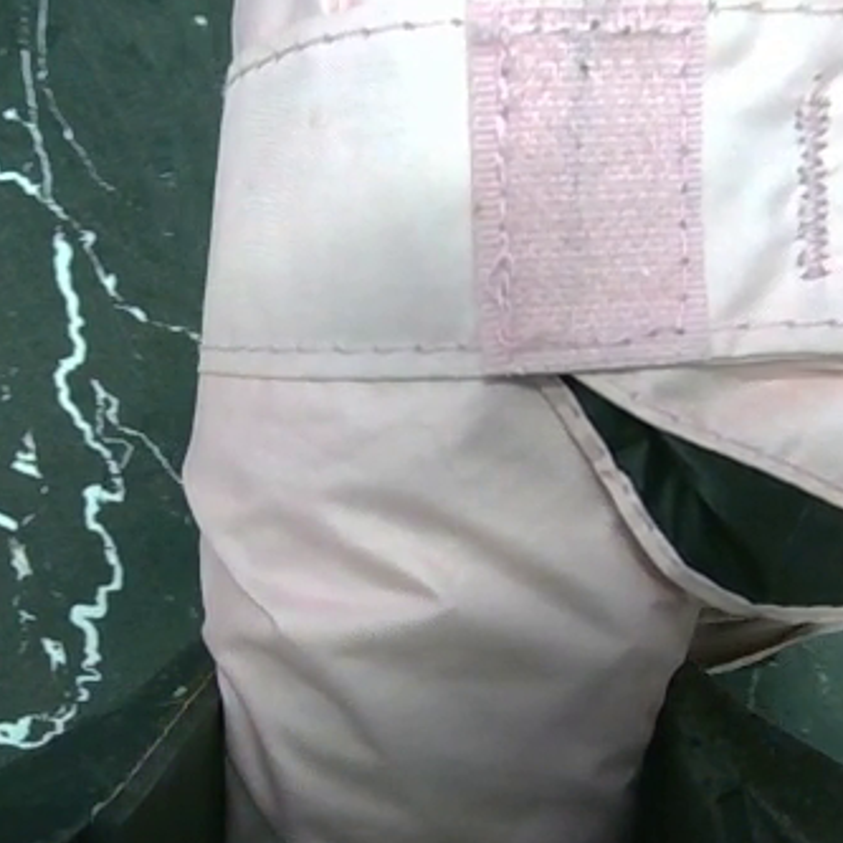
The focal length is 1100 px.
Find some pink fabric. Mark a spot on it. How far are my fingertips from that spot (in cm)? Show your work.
Where the fingertips would meet: pixel (441, 647), depth ≈ 14.9 cm
Pink fabric: pixel (586, 69), depth ≈ 8.7 cm
Forward = object depth - fingertip depth = 8.7 - 14.9 = -6.2 cm
Right of the fingertips ≈ 1.3 cm
Down from the fingertips ≈ -5.3 cm
Total distance = √(forward² + right² + down²) = √((-6.2)² + 1.3² + (-5.3)²) = 8.3 cm
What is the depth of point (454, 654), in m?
0.098
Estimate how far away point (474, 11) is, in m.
0.087
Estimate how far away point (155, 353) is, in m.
0.152
